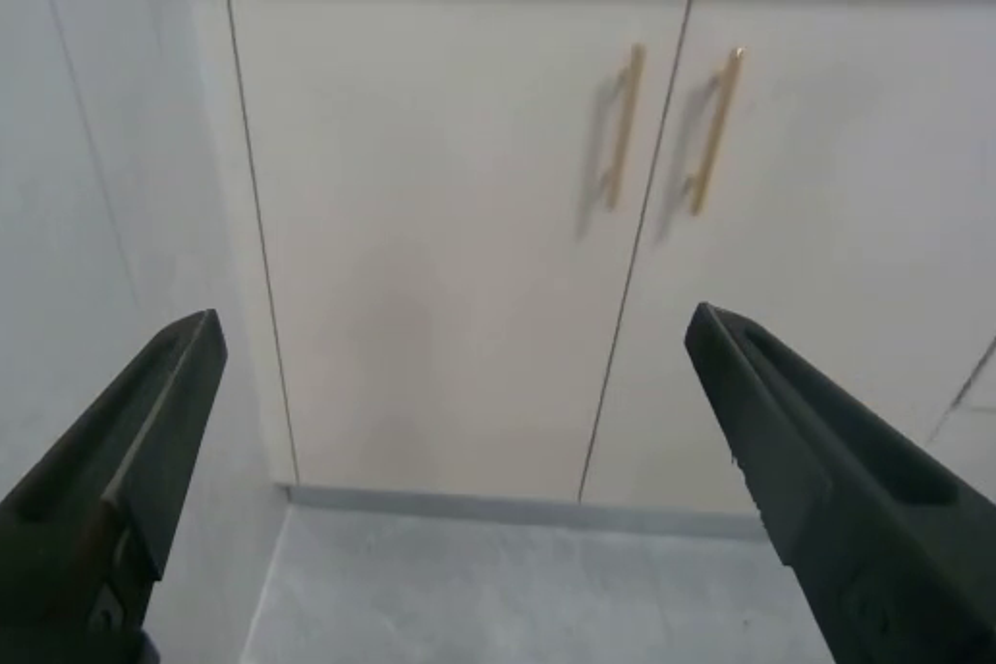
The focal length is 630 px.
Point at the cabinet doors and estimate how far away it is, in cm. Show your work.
Position in the image: (454, 193)
Edges: (265, 250), (630, 250)
Size in the image = 630 − 265 = 365 px
Real size ≈ 38.2 cm
Distance from the camera = focal length × real size ÷ size in the image = 630 × 38.2 ÷ 365 = 65.9 cm
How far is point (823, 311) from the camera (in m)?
0.667
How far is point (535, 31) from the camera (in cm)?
53.0
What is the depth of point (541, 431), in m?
0.788
